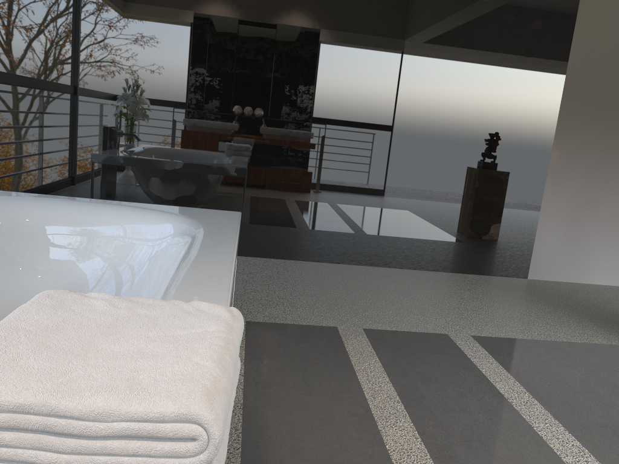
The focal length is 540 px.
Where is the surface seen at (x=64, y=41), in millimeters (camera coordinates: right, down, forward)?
(-1510, -1142, 3303)

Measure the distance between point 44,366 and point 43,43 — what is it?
3294 mm

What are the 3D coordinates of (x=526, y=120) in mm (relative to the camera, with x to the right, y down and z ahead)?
(1500, -733, 3700)

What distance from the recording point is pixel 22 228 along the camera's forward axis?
2.14m

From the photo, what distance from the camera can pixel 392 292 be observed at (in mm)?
3208

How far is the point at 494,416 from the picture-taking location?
6.10 feet

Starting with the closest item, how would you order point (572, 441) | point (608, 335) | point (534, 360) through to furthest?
point (572, 441), point (534, 360), point (608, 335)

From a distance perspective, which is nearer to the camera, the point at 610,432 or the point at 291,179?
the point at 610,432

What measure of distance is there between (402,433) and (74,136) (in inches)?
109

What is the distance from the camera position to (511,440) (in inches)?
67.7

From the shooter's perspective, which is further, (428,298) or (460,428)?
(428,298)

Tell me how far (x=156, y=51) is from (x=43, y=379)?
10.4ft

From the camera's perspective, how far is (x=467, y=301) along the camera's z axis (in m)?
3.19

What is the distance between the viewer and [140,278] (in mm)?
2104

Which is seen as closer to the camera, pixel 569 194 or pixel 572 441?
pixel 572 441

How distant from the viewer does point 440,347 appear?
2429 millimetres

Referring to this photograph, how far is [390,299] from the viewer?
307 centimetres

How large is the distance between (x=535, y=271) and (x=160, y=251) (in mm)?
2896

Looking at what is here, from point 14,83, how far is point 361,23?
2.21m

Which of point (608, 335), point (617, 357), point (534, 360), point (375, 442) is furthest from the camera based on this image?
point (608, 335)

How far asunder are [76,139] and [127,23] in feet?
2.62

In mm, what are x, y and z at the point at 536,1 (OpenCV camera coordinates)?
(1504, -1493, 3553)

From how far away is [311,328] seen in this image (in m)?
2.48
